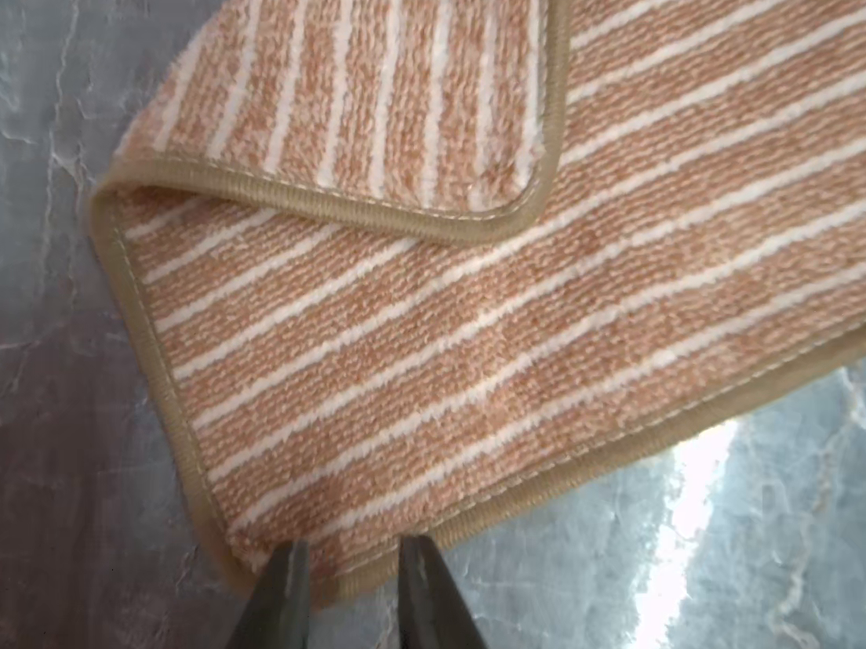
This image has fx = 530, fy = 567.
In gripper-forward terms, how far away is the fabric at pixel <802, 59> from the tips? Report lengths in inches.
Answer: 3.0 inches
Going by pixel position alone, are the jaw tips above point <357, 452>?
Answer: no
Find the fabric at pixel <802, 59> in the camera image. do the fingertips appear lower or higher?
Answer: lower
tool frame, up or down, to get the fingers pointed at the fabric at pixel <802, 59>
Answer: up
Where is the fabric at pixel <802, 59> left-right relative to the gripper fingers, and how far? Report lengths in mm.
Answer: 112 millimeters to the right
